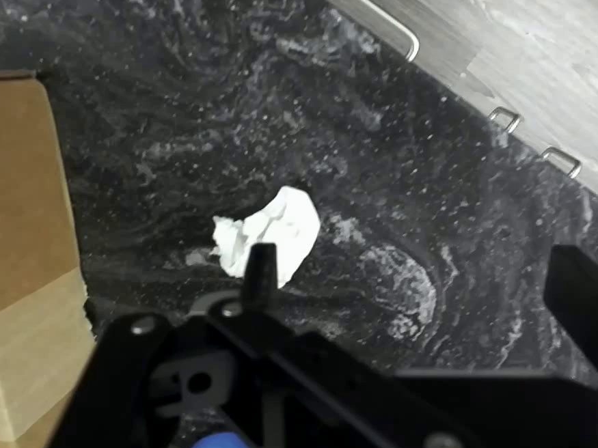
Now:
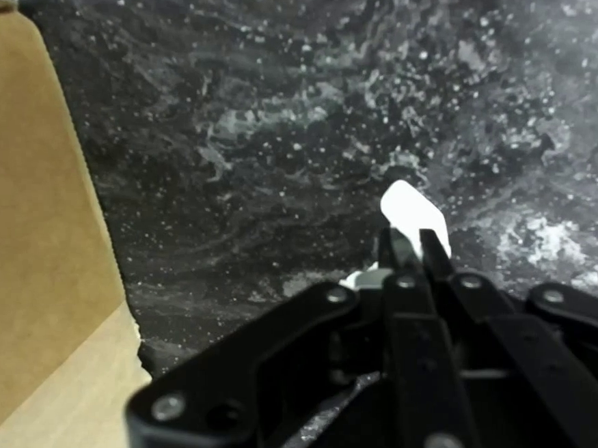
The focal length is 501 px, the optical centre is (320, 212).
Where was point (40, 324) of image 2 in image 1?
[24, 262]
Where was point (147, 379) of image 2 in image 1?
[89, 325]
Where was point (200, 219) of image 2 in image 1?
[134, 210]
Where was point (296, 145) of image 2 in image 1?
[195, 165]
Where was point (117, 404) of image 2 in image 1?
[68, 333]
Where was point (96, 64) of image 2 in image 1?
[78, 111]
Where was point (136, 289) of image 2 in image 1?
[87, 259]
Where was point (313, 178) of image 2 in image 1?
[205, 186]
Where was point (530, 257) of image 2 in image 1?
[334, 240]
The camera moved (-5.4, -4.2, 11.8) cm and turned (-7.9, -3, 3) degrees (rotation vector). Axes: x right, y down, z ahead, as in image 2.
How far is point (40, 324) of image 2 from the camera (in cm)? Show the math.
Match in image 1: (24, 262)
Lens distortion: small
With the camera's turn undone = (24, 262) rotated by (7.9, 3, -3) degrees = (61, 207)
Parallax in y = 207 - 324 = -117 px
Pixels from centre = 207 - 212 = -5 px
Depth = (focal length · move down - pixels from centre · move ahead) / parallax = (501 · (-4.2) - (-5) · 11.8) / (-117) = (-2104.2 - (-59)) / (-117) = -2045.2 / (-117) = 17.5 cm
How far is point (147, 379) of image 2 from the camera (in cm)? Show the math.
Match in image 1: (89, 325)
Lens distortion: small
With the camera's turn undone = (89, 325) rotated by (7.9, 3, -3) degrees = (129, 263)
Parallax in y = 263 - 379 = -116 px
Pixels from centre = 263 - 212 = 51 px
Depth = (focal length · move down - pixels from centre · move ahead) / parallax = (501 · (-4.2) - 51 · 11.8) / (-116) = (-2104.2 - 601.8) / (-116) = -2706 / (-116) = 23.3 cm
